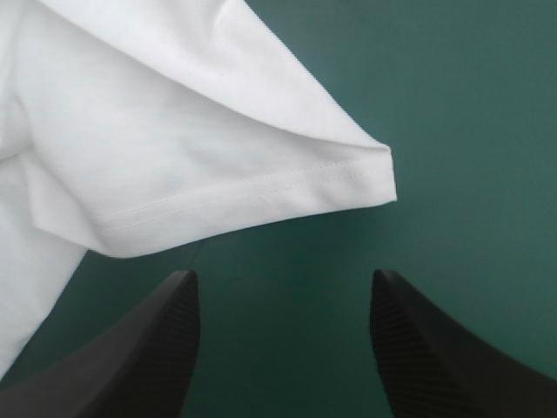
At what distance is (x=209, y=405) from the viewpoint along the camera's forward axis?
0.212m

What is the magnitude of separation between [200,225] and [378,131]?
0.295ft

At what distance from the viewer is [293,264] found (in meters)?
0.203

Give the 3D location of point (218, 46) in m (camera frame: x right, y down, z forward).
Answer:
(-0.026, -0.062, 0.189)

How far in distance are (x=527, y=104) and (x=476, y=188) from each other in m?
0.043

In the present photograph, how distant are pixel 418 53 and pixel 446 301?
11.4cm

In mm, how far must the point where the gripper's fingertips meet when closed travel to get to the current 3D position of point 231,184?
70

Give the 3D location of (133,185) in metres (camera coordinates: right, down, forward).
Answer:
(-0.059, -0.001, 0.177)

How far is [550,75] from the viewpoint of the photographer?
19.1cm

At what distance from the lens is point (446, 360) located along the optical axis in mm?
76

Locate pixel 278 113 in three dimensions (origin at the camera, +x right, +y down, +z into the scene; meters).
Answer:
(0.000, -0.032, 0.181)

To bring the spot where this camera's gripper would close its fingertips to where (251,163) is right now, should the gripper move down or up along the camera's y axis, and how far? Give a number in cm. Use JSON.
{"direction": "up", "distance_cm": 4.3}

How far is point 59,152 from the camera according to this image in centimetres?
17.7

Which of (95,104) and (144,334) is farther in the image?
(95,104)

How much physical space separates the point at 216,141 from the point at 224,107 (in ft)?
0.051

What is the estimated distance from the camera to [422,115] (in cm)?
19.5

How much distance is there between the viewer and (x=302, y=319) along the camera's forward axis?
20.5 cm

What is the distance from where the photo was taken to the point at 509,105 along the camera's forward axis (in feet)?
0.631

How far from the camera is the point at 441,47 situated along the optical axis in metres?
0.192

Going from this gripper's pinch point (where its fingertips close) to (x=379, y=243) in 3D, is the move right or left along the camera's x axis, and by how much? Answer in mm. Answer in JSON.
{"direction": "right", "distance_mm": 46}

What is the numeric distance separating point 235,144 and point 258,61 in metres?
0.040

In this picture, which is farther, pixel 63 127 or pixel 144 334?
pixel 63 127

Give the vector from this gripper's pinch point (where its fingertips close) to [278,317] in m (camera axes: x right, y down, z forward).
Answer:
(-0.001, 0.029, 0.084)

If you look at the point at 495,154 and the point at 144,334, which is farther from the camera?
the point at 495,154

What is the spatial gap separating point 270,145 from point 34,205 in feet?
0.338
